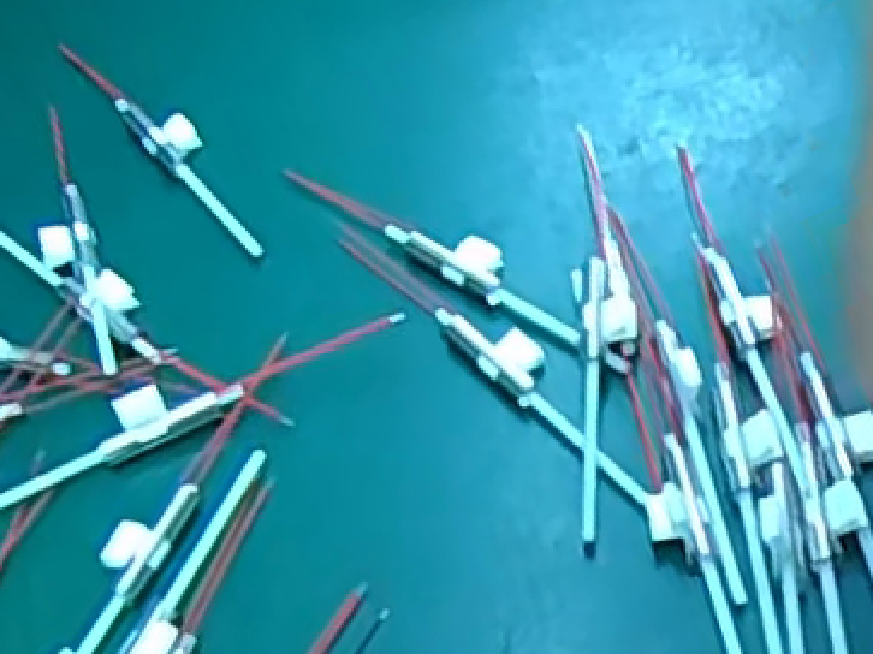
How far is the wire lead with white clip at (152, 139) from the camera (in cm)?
31.0
